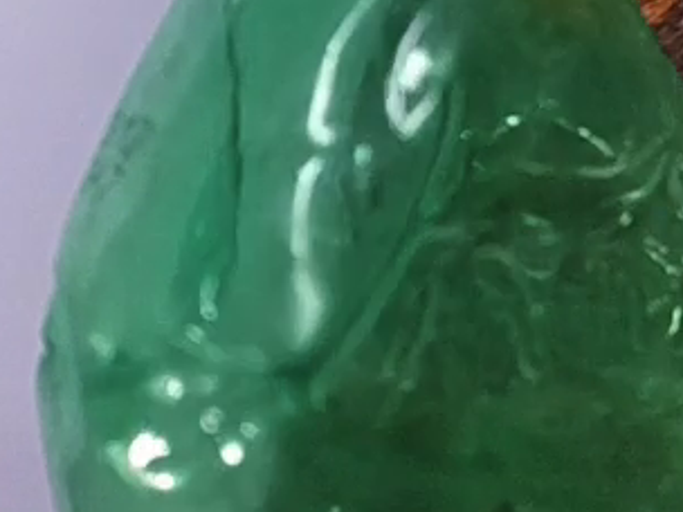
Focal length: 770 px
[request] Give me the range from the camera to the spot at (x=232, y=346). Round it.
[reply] approx. 2 in
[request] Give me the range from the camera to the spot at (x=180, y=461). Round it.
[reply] approx. 2 in
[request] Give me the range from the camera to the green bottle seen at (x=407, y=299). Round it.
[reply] approx. 2 in
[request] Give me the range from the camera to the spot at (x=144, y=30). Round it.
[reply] approx. 24 in
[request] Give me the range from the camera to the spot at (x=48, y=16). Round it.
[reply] approx. 22 in
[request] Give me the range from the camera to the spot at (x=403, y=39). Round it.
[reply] approx. 2 in
